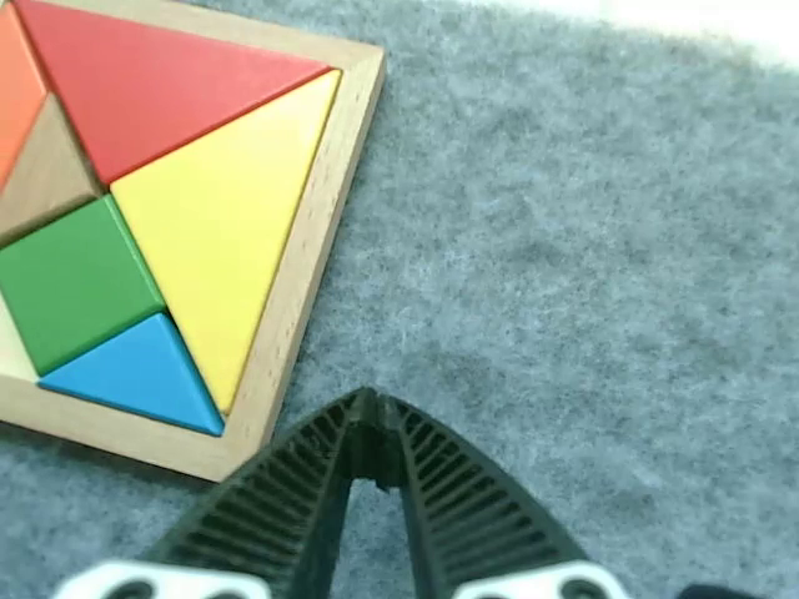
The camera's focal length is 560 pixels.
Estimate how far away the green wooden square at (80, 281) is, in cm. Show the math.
Real size ≈ 3.3 cm
Edges: (13, 316), (139, 252)
Size in the image = √((139 − 13)² + (316 − 252)²) = 141 px
Depth = focal length × real size ÷ size in the image = 560 × 3.3 ÷ 141 = 13.1 cm
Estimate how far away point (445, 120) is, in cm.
15.4
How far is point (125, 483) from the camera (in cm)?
13.4
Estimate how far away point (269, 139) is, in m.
0.144
